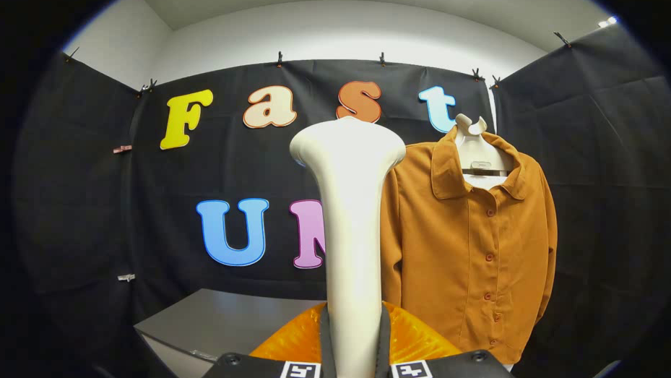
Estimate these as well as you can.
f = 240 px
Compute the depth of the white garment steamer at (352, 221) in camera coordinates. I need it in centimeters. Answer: 12.5 centimeters
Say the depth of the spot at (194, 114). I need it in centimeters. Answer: 94.2 centimeters
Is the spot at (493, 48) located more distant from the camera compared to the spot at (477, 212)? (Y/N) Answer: Y
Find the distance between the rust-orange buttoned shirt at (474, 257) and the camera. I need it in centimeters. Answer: 38.1 centimeters
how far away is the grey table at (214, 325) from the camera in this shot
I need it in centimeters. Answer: 38.5 centimeters
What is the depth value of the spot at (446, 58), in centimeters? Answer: 109.9 centimeters
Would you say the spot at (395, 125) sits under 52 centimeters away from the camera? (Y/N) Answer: N
